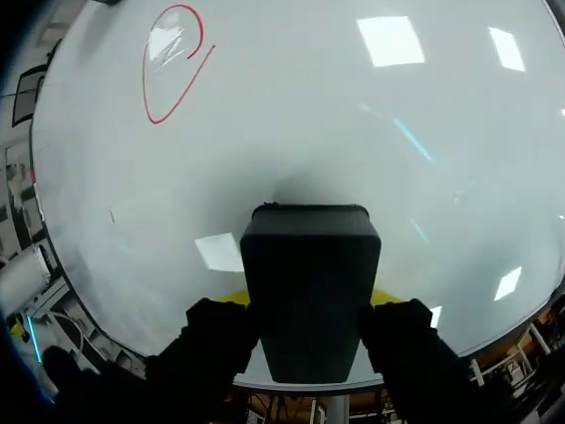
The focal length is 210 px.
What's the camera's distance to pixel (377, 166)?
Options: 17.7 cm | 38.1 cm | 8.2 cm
8.2 cm

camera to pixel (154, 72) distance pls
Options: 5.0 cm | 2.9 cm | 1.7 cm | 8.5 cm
8.5 cm

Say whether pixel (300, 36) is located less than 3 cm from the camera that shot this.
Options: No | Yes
No

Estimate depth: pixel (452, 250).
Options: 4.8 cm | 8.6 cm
8.6 cm

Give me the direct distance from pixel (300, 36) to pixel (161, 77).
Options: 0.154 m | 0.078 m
0.078 m

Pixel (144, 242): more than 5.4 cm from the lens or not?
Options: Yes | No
Yes

